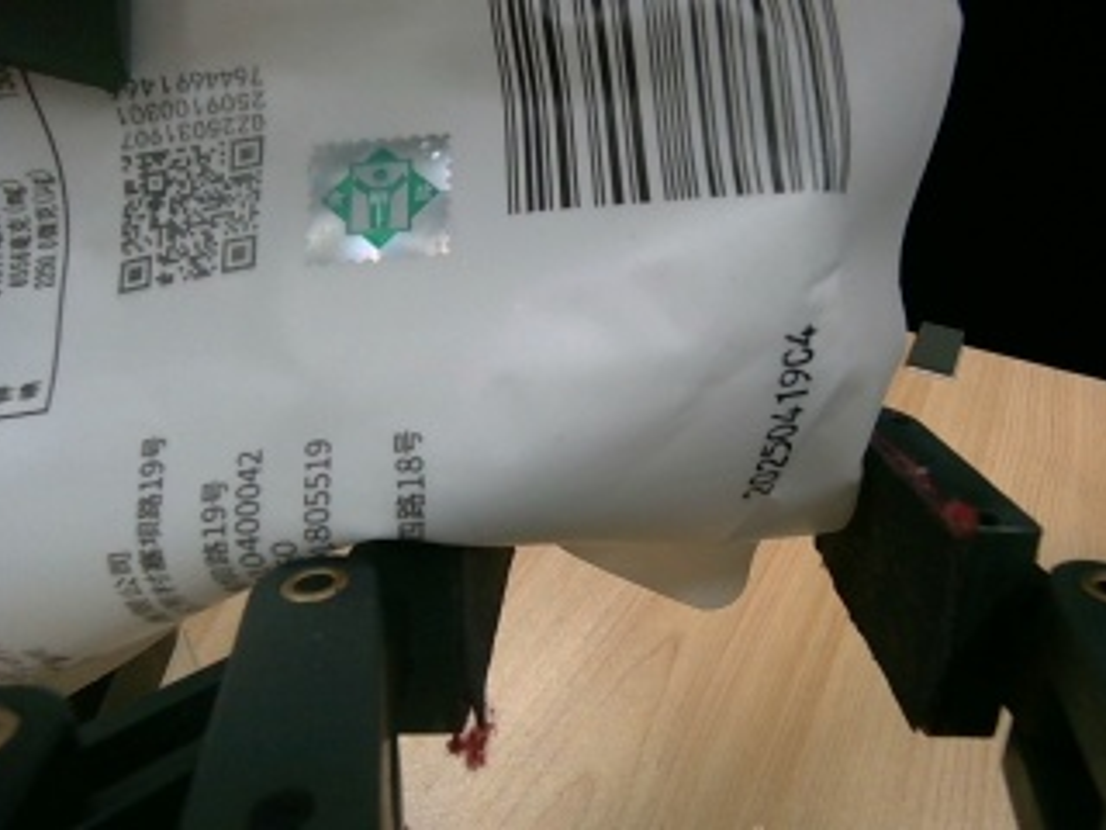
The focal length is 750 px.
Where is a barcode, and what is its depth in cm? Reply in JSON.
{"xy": [672, 95], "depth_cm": 6.1}
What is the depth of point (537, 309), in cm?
6.1
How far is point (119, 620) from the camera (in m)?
0.063
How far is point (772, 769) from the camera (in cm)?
18.4
